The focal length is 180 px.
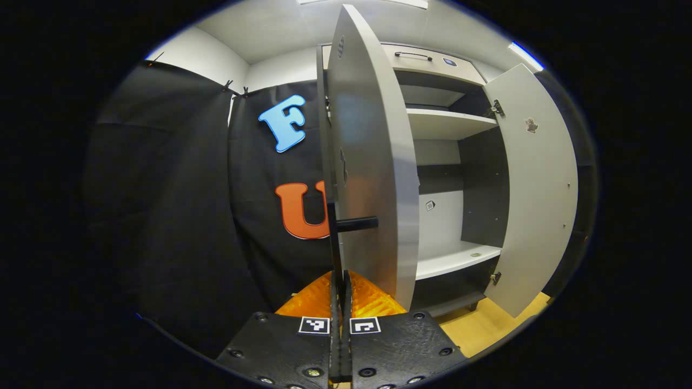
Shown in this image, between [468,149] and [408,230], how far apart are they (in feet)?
2.017

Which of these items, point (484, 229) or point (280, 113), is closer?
point (484, 229)

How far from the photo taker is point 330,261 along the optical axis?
2.537 ft

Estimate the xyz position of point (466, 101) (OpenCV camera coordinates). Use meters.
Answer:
(0.421, -0.373, 0.392)

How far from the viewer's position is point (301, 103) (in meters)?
0.739

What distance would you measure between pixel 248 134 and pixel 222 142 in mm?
148

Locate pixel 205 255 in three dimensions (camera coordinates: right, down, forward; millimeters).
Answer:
(-593, 282, 519)

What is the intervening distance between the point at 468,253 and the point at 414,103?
2.036 ft

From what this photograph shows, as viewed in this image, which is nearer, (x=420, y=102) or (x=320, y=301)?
(x=320, y=301)

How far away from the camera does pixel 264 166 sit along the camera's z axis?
2.446 ft

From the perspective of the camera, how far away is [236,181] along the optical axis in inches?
28.83

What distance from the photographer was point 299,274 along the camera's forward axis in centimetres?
77.4

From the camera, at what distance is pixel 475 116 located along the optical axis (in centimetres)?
30.9

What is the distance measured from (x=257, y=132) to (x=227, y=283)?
2.814 feet

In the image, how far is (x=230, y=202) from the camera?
73.4 centimetres

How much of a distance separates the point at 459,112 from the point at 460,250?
0.564 m

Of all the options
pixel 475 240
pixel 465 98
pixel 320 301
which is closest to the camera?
pixel 320 301

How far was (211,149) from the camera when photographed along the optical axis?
0.591m

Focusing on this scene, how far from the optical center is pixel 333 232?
0.373ft

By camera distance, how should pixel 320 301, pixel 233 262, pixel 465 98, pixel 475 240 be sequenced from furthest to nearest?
pixel 233 262
pixel 475 240
pixel 465 98
pixel 320 301

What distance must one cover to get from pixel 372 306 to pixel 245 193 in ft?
2.717

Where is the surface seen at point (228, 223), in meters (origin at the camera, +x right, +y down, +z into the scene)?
(-0.546, 0.145, 0.677)
